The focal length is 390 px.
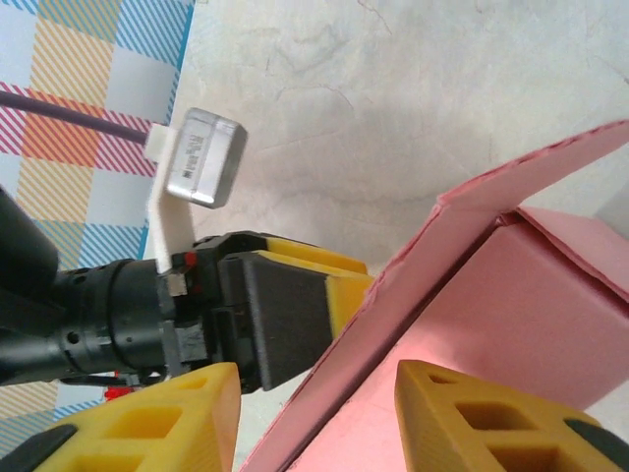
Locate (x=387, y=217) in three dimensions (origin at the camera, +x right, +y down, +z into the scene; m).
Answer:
(0.051, -0.013, 0.251)

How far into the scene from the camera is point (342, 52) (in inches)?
11.52

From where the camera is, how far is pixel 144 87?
1.840 feet

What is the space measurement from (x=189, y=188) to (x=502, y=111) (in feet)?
0.535

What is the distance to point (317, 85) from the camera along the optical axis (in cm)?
31.1

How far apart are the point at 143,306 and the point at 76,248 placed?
0.489 meters

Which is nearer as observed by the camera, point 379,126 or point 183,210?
point 183,210

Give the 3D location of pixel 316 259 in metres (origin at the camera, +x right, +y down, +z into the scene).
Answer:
(0.004, 0.013, 0.226)

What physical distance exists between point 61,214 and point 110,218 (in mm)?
66

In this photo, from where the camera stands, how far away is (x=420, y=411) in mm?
72

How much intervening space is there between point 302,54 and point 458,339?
29.7 cm

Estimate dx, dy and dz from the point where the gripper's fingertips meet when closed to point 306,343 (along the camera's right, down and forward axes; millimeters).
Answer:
(-3, 11, 74)

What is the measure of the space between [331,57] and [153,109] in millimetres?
380

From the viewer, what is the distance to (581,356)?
8.4 centimetres

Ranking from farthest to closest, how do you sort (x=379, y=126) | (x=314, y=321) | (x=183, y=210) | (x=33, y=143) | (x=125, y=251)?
1. (x=125, y=251)
2. (x=33, y=143)
3. (x=379, y=126)
4. (x=183, y=210)
5. (x=314, y=321)

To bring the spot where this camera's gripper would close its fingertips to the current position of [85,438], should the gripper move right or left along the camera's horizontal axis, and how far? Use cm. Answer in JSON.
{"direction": "left", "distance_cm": 3.7}

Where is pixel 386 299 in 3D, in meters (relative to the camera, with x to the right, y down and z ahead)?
(0.016, 0.013, 0.083)

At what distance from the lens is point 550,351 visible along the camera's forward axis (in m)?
0.088

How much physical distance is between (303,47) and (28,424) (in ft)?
2.417

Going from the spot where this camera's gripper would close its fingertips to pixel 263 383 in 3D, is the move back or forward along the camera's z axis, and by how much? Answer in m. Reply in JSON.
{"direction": "forward", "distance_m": 0.074}

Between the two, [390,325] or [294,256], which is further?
[294,256]

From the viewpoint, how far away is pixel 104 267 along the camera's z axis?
20.2 cm

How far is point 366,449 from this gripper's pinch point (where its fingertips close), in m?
0.048

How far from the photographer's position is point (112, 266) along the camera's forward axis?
19.8 cm

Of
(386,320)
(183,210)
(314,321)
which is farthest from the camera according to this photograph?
(183,210)

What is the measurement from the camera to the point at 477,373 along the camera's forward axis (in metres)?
0.099
